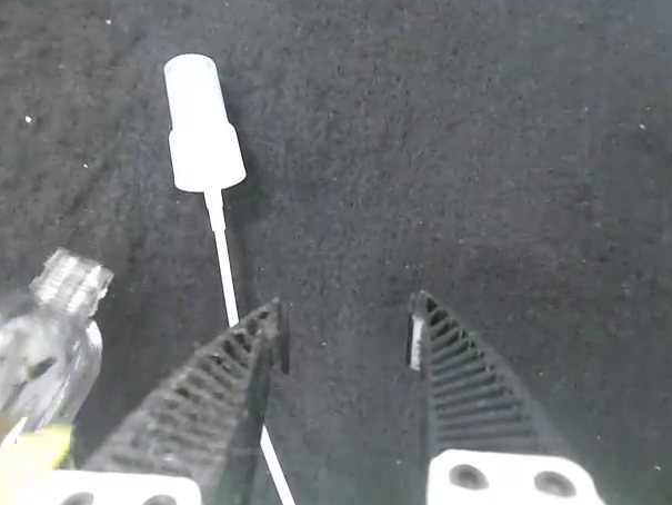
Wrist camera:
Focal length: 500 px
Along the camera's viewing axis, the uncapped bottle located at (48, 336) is 0.15m out.
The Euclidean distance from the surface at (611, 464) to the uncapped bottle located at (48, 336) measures 0.18m.
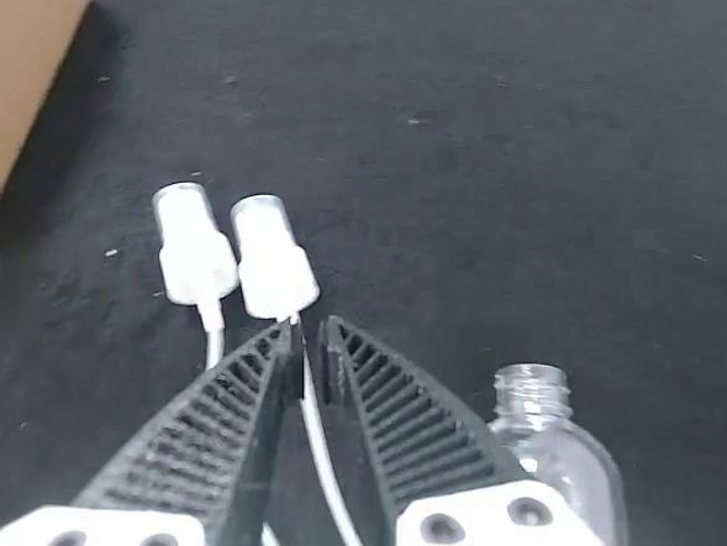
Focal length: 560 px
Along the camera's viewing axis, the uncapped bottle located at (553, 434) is 0.15m out.
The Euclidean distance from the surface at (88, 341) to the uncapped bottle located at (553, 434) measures 0.16m.
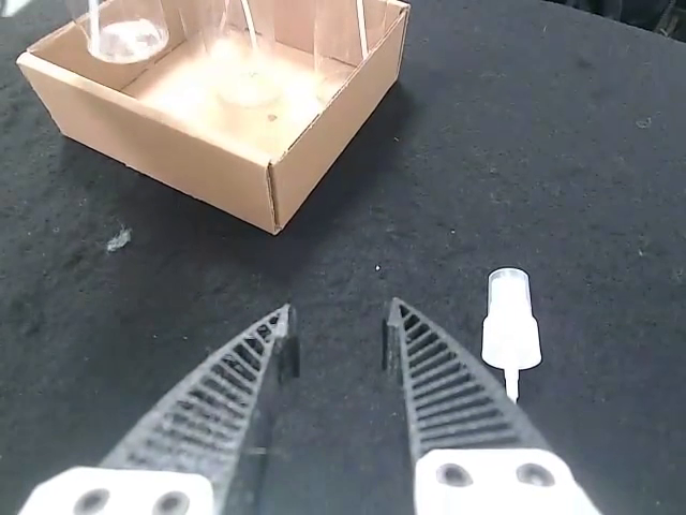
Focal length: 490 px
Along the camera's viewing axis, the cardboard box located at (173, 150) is 0.24m out.
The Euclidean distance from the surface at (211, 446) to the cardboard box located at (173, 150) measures 0.18m.
